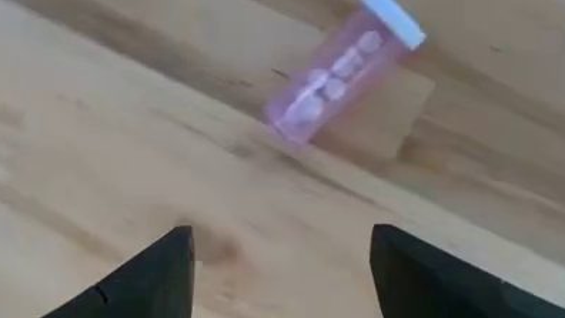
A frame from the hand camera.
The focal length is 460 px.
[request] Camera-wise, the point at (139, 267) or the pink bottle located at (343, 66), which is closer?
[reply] the point at (139, 267)
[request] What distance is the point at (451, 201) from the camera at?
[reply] 7.7in
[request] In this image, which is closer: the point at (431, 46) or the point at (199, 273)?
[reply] the point at (431, 46)
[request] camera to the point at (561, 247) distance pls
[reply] 7.6in
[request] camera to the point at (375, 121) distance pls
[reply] 7.7in
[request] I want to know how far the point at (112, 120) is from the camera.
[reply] 8.4in
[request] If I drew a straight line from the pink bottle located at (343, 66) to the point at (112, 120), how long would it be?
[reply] 4.3in
